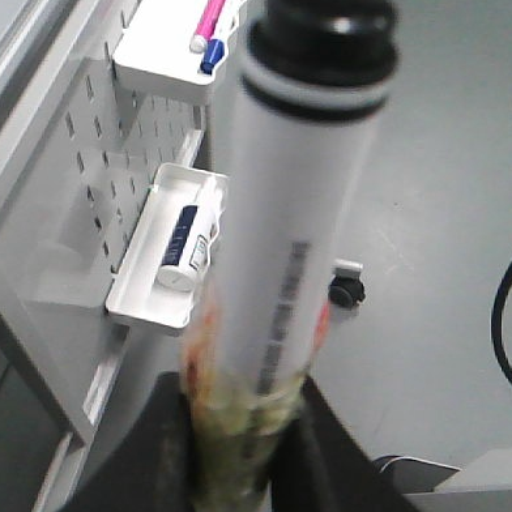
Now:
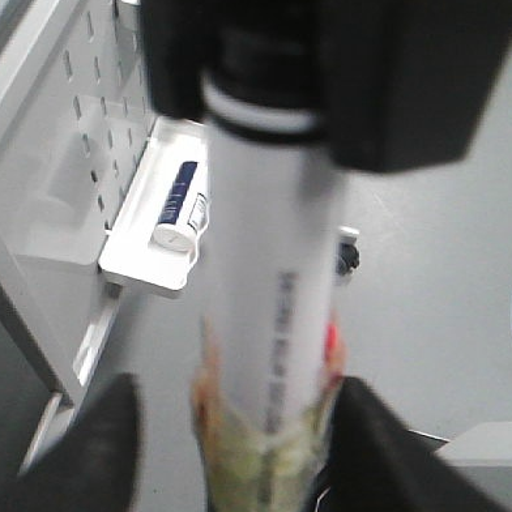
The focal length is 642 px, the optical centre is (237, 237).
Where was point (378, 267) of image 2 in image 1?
[383, 299]
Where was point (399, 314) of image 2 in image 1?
[405, 345]
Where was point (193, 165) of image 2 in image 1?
[194, 209]
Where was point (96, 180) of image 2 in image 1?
[100, 227]
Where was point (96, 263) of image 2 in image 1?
[102, 305]
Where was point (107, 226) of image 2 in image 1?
[113, 270]
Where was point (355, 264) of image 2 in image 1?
[361, 298]
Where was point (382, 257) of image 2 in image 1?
[387, 290]
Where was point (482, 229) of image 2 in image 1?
[484, 258]
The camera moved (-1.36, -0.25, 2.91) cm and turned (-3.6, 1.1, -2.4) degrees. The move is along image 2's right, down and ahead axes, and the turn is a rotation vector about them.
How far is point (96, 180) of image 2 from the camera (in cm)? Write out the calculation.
Same point in image 1: (100, 227)
Lens distortion: small
Corrected for the turn = (100, 227) rotated by (3.6, -1.1, 2.4) degrees = (88, 180)
Shift in x = 88 - 96 = -8 px, too small to triangulate
Depth by eye ≈ 55.6 cm
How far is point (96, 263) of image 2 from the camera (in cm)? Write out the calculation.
Same point in image 1: (102, 305)
Lens distortion: small
Corrected for the turn = (102, 305) rotated by (3.6, -1.1, 2.4) degrees = (88, 259)
Shift in x = 88 - 96 = -8 px, too small to triangulate
Depth by eye ≈ 62.8 cm
